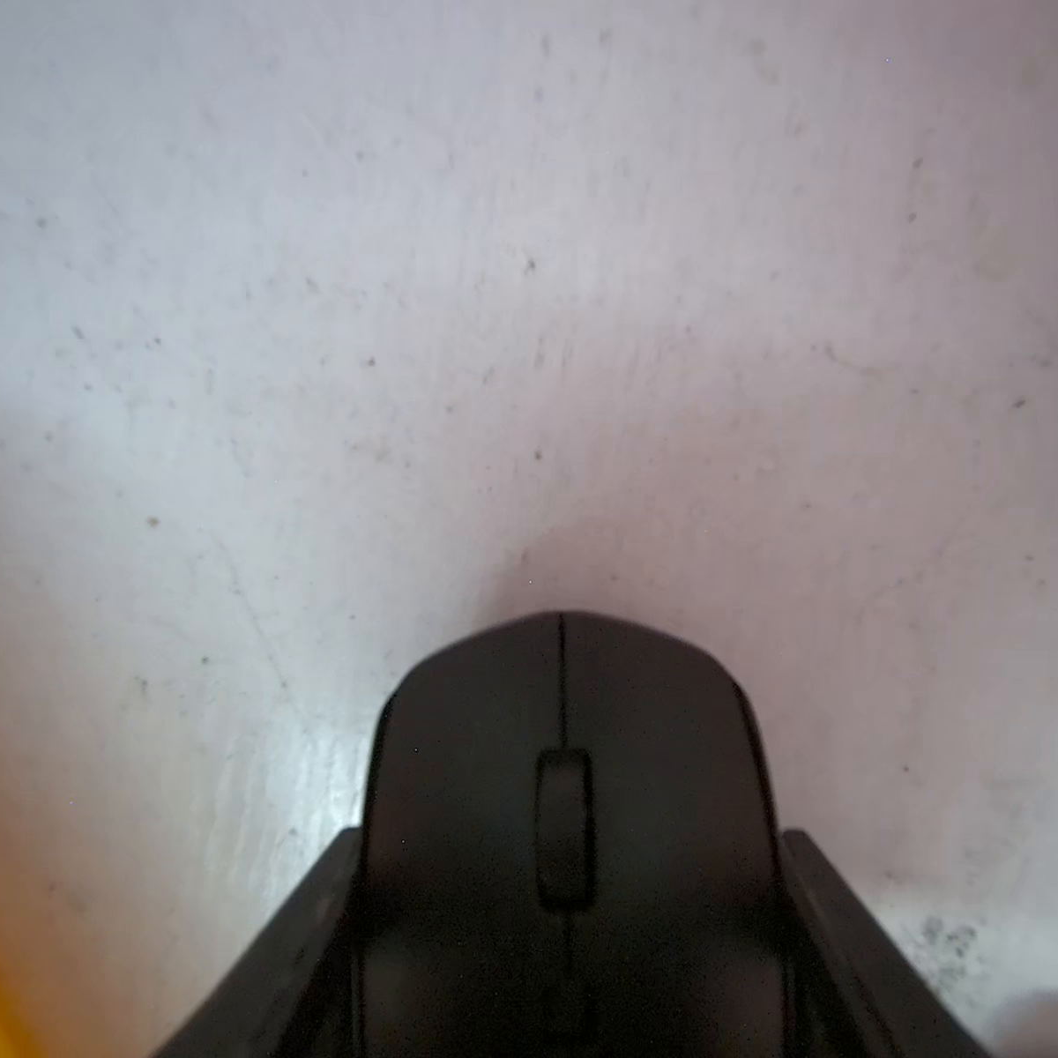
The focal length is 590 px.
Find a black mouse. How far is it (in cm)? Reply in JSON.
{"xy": [569, 887], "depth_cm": 7.3}
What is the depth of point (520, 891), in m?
0.07
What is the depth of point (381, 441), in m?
0.10
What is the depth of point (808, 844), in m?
0.09
